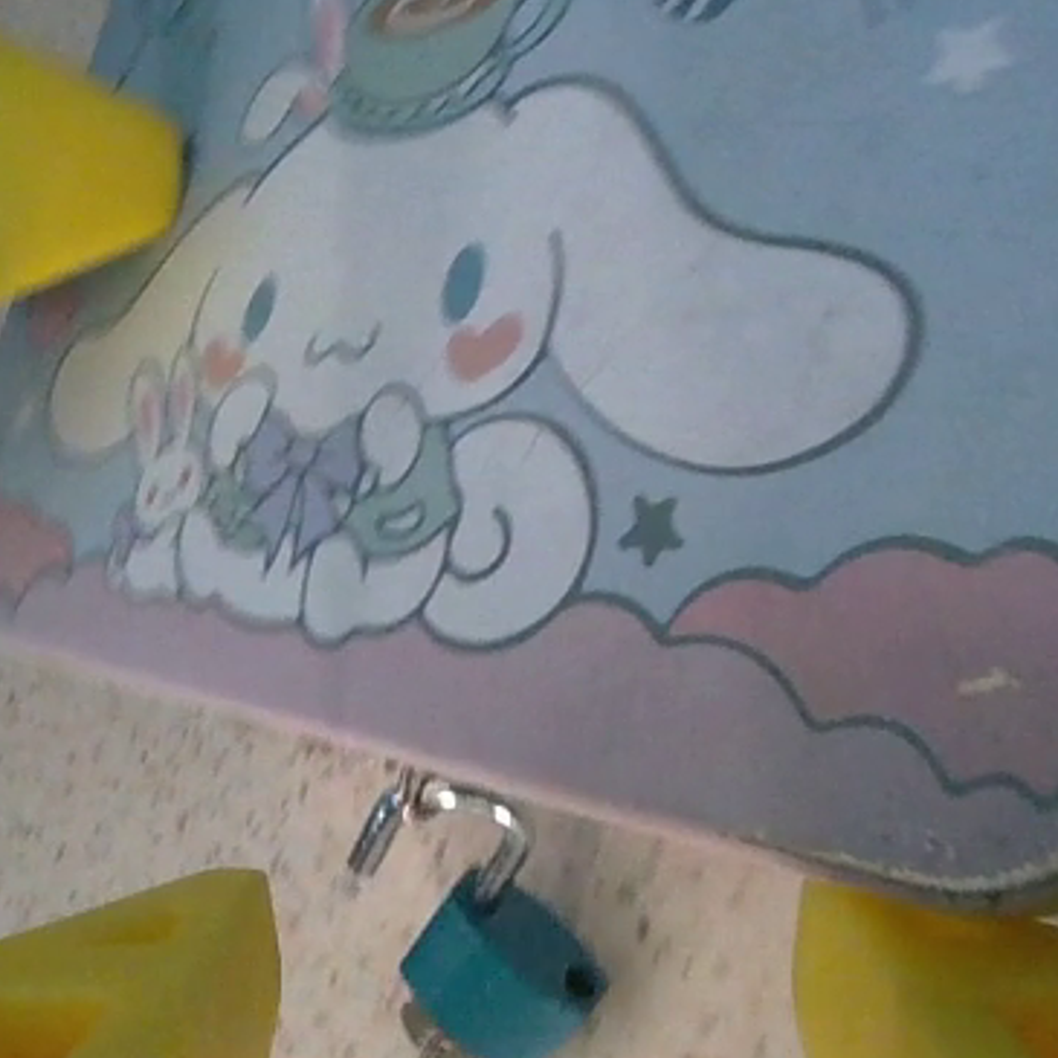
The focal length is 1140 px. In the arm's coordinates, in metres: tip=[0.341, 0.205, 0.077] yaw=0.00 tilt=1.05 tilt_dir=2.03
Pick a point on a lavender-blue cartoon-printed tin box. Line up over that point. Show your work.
Lavender-blue cartoon-printed tin box: pixel (729, 360)
Going straight down, the gripper lands at: (534, 925)
Offset right in the image ≈ 0.027 m
Offset up in the image ≈ 0.039 m
Image right, in the arm's axes = (cos(yaw), sin(yaw)) = (cos(0.00), sin(0.00)) = (1.000, 0.000)
Image up, in the arm's axes = (-sin(yaw), cos(yaw)) = (0.000, 1.000)
Move = offset right * image right + offset up * image up = 0.027 * (1.000, 0.000) + 0.039 * (0.000, 1.000) = (0.027, 0.039) m
New position = tip + move = (0.341, 0.205) + (0.027, 0.039) = (0.368, 0.244) m
Length of the move = sqrt(0.027^2 + 0.039^2) = 0.047 m
Lined up to begin with (within 0.02 m)? 0.047 >= 0.02, so no
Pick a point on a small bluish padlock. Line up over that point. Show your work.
Small bluish padlock: pixel (502, 984)
Going straight down, the gripper lands at: (534, 925)
Offset right in the image ≈ -0.043 m
Offset up in the image ≈ -0.003 m
Image right, in the arm's axes = (cos(yaw), sin(yaw)) = (cos(0.00), sin(0.00)) = (1.000, 0.000)
Image up, in the arm's axes = (-sin(yaw), cos(yaw)) = (0.000, 1.000)
Move = offset right * image right + offset up * image up = -0.043 * (1.000, 0.000) + (-0.003) * (0.000, 1.000) = (-0.043, -0.003) m
New position = tip + move = (0.341, 0.205) + (-0.043, -0.003) = (0.298, 0.202) m
Length of the move = sqrt((-0.043)^2 + (-0.003)^2) = 0.043 m
Lined up to begin with (within 0.02 m)? 0.043 >= 0.02, so no
